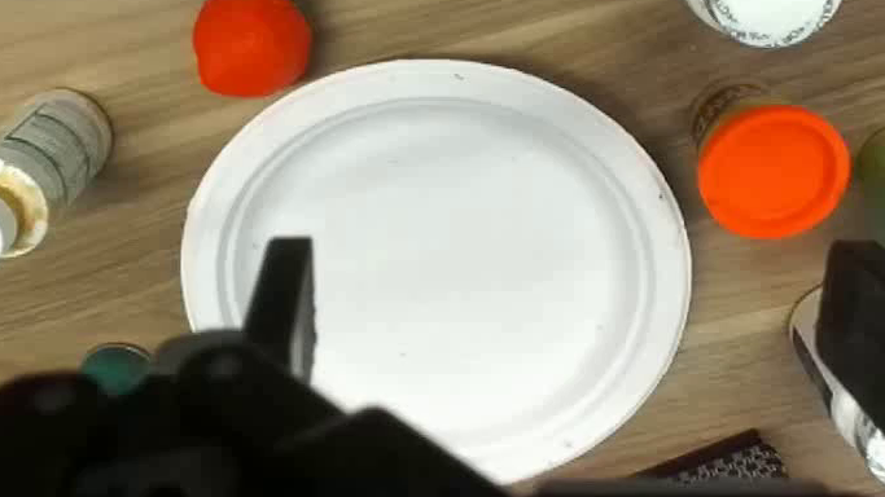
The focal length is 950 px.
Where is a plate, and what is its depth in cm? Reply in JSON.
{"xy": [476, 198], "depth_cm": 41.1}
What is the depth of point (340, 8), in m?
0.384
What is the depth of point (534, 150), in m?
0.396
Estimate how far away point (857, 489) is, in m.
0.463
